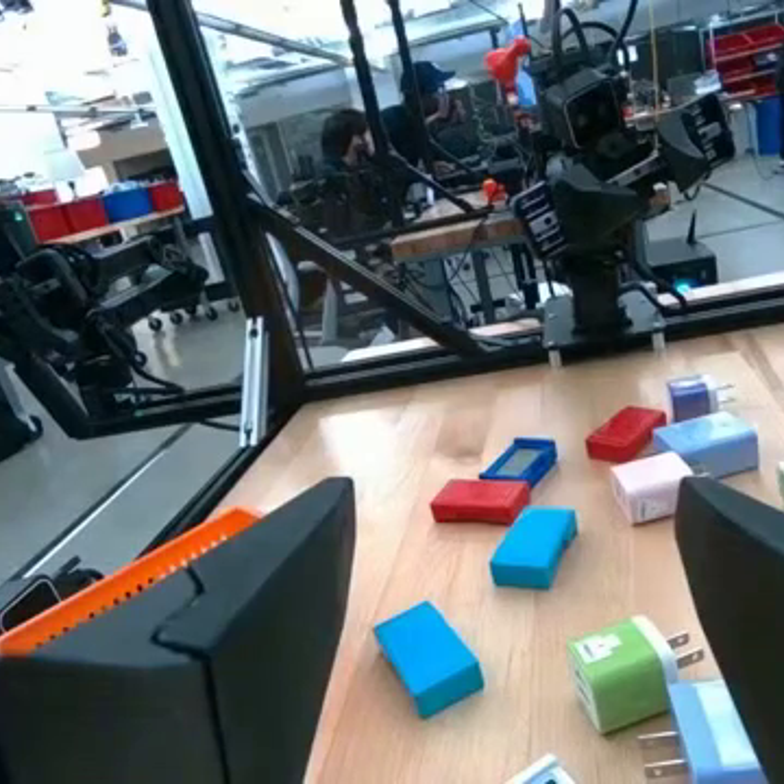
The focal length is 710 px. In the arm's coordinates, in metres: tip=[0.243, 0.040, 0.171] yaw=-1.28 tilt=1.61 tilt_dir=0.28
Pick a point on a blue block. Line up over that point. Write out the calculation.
Blue block: pixel (430, 656)
Going straight down, the gripper lands: below the image
Error right in the image ≈ -0.063 m
Error up in the image ≈ 0.190 m
Image right, in the arm's axes = (cos(yaw), sin(yaw)) = (cos(-1.28), sin(-1.28)) = (0.287, -0.958)
Image up, in the arm's axes = (-sin(yaw), cos(yaw)) = (0.958, 0.287)
Move = error right × image right + error up × image up = -0.063 × (0.287, -0.958) + 0.190 × (0.958, 0.287) = (0.164, 0.115) m
New position = tip + move = (0.243, 0.040) + (0.164, 0.115) = (0.407, 0.155) m
Distance to move = √(0.164² + 0.115²) = 0.200 m
Lined up before the move (within 0.02 m)? 0.200 ≥ 0.02, so no
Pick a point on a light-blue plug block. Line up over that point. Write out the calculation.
Light-blue plug block: pixel (536, 541)
Going straight down, the gripper lands: below the image
Error right in the image ≈ -0.001 m
Error up in the image ≈ 0.272 m
Image right, in the arm's axes = (cos(yaw), sin(yaw)) = (cos(-1.28), sin(-1.28)) = (0.287, -0.958)
Image up, in the arm's axes = (-sin(yaw), cos(yaw)) = (0.958, 0.287)
Move = error right × image right + error up × image up = -0.001 × (0.287, -0.958) + 0.272 × (0.958, 0.287) = (0.260, 0.079) m
New position = tip + move = (0.243, 0.040) + (0.260, 0.079) = (0.503, 0.119) m
Distance to move = √(0.260² + 0.079²) = 0.272 m
Lined up before the move (within 0.02 m)? 0.272 ≥ 0.02, so no
